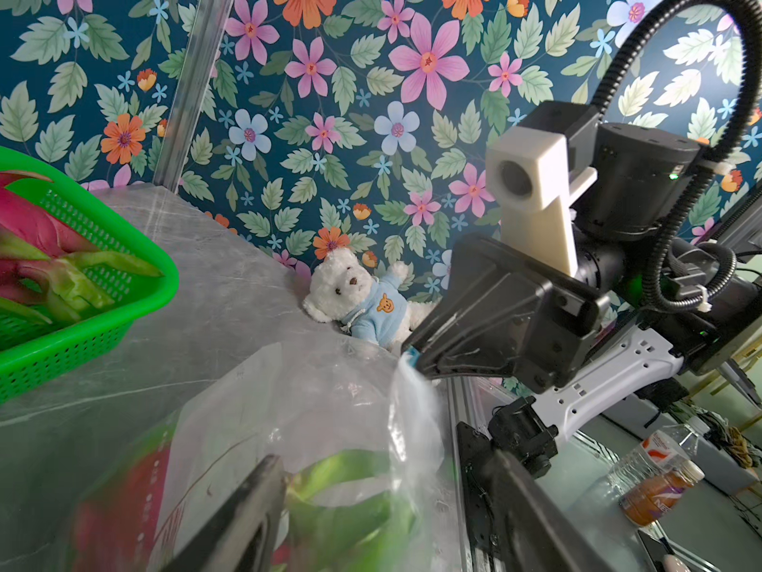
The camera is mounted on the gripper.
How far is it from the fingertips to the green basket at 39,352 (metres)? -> 0.285 m
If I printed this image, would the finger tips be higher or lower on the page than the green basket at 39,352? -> lower
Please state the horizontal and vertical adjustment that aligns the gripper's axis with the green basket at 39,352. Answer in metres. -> 0.253 m to the left / 0.053 m down
